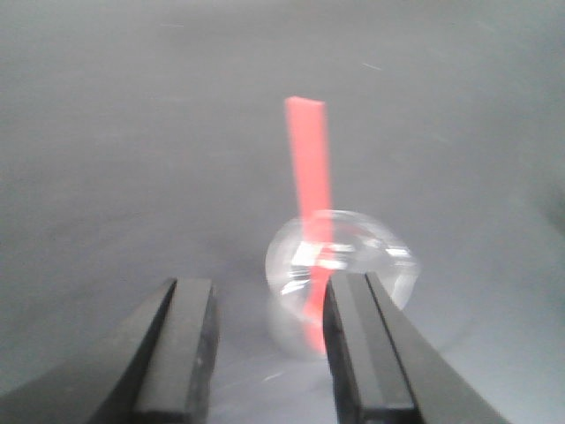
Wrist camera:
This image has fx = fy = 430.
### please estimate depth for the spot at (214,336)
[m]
The camera is 0.103 metres from the spot at (214,336).

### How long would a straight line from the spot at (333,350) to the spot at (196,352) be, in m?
Straight line: 0.032 metres.

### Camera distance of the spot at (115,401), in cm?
Roughly 6.5 centimetres.

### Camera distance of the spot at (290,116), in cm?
Maybe 33.8 centimetres.

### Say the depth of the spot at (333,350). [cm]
Roughly 9.8 centimetres from the viewpoint.

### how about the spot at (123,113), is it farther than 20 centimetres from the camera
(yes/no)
Yes

